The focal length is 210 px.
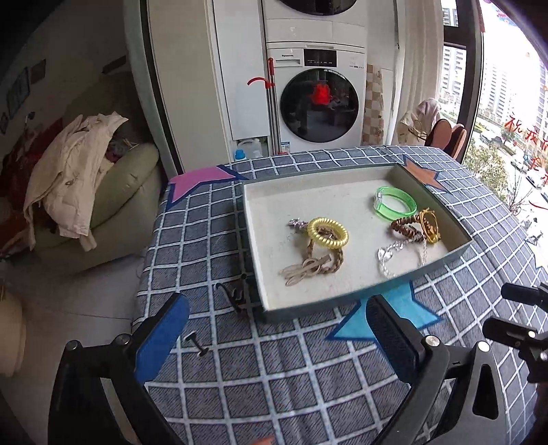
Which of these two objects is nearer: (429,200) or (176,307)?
(176,307)

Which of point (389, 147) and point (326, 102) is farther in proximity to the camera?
point (326, 102)

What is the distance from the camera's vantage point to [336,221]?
0.287 meters

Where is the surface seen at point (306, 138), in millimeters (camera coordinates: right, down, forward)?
(191, -601, 1223)

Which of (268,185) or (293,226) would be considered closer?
(293,226)

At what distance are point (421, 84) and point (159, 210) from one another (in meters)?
1.414

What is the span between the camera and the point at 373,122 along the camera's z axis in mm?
1210

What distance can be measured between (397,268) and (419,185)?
17.5cm

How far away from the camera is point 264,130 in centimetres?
120.4

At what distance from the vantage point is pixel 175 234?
300mm

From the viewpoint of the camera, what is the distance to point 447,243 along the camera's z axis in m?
0.239

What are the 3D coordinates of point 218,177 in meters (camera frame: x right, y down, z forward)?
(-0.116, -0.112, 0.399)

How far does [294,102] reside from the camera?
3.448 ft

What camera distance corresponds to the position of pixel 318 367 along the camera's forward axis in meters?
0.162

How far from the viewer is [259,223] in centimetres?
29.6

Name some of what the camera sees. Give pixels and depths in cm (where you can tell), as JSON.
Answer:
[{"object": "small black stud", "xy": [193, 339], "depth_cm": 19.0}, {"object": "black clip", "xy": [236, 296], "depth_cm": 22.2}, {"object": "yellow coil ring", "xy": [328, 233]}, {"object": "braided brown bracelet", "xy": [320, 263]}, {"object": "washing machine", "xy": [318, 99], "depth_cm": 104.4}, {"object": "clear silver chain", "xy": [399, 255]}]

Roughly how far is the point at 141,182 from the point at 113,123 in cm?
39.0

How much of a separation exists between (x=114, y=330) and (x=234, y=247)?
93.0 cm
